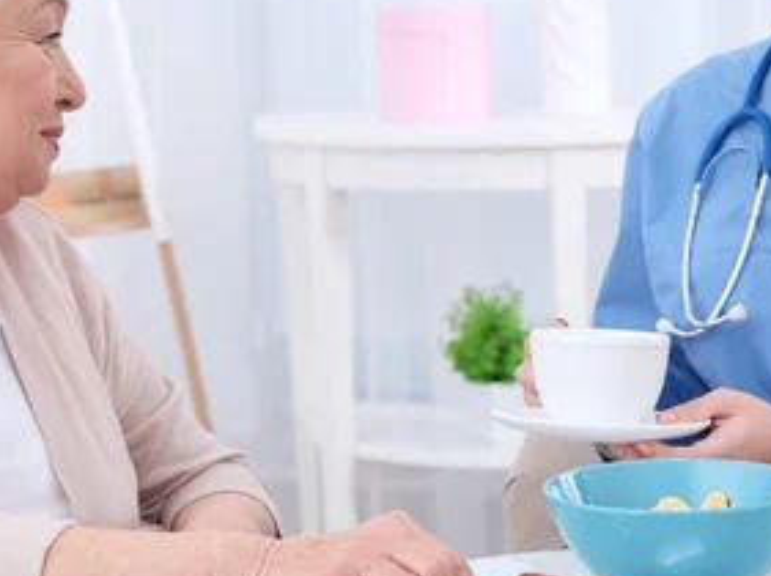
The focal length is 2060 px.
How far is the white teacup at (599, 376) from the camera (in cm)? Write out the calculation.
Endpoints: (530, 365), (668, 365)
True span ≈ 9.4 cm
Span in pixels = 668 − 530 = 138 px
Distance = focal length × true span ÷ span in pixels = 2060 × 9.4 ÷ 138 = 140.3 cm
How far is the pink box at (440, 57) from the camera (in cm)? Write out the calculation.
Endpoints: (433, 5), (433, 123)
True span ≈ 15.8 cm
Span in pixels = 123 − 5 = 118 px
Distance = focal length × true span ÷ span in pixels = 2060 × 15.8 ÷ 118 = 275.8 cm
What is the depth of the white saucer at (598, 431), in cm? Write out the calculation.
Endpoints: (492, 413), (710, 431)
True span ≈ 14.4 cm
Span in pixels = √((710 − 492)² + (431 − 413)²) = 219 px
Distance = focal length × true span ÷ span in pixels = 2060 × 14.4 ÷ 219 = 135.5 cm
